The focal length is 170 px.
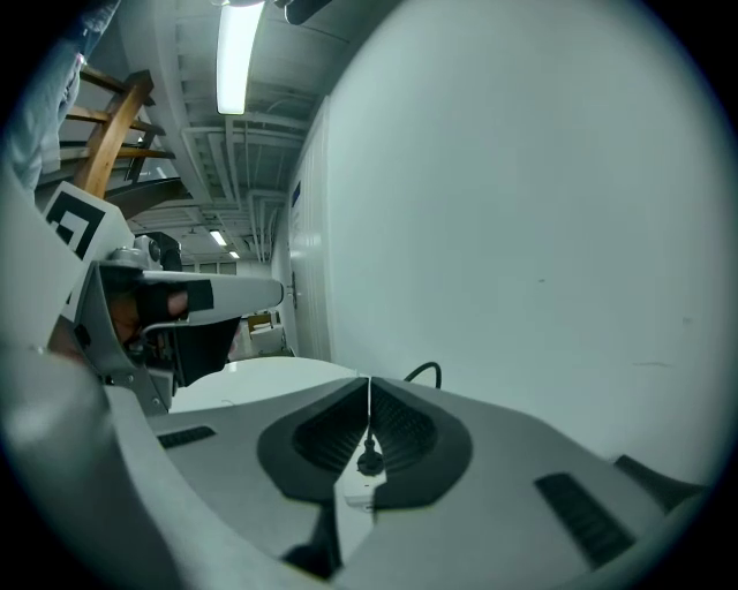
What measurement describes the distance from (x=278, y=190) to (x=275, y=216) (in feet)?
2.014

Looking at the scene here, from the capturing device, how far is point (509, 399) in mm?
181

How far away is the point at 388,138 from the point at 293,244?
1.111 m

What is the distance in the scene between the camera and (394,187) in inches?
13.16

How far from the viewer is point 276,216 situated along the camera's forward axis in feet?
7.259

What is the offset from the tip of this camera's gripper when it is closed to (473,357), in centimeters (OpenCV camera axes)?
(16.1, 4.5, 12.4)

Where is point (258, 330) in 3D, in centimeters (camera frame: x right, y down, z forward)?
(-202.9, 67.6, 280.9)

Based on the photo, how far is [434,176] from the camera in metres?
0.253

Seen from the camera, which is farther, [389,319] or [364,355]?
[364,355]

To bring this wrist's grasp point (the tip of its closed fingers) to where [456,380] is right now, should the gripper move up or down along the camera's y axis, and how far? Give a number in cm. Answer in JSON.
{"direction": "down", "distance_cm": 9.4}

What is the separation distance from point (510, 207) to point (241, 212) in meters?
2.931

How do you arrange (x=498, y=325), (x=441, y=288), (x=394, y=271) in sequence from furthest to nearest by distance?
(x=394, y=271)
(x=441, y=288)
(x=498, y=325)

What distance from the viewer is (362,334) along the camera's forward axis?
1.644ft

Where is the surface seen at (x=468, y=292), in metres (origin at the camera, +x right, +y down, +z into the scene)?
(0.142, -0.001, 0.233)

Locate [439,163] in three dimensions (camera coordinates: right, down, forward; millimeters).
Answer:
(115, -216, 239)

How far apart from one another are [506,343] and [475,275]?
101mm

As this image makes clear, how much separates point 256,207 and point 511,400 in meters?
2.706

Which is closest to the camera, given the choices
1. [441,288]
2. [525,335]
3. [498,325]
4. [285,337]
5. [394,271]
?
[525,335]

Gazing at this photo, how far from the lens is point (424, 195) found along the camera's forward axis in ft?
0.902

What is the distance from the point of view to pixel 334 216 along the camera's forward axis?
23.55 inches

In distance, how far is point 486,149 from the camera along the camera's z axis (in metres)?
0.173

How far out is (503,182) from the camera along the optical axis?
0.168 meters

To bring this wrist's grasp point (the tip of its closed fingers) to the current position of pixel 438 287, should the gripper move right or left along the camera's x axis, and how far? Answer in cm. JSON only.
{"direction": "right", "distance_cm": 11.9}

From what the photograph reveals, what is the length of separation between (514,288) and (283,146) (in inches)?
66.39

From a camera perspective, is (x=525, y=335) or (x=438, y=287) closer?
(x=525, y=335)

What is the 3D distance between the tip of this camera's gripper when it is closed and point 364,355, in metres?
0.416

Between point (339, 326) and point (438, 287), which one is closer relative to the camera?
point (438, 287)
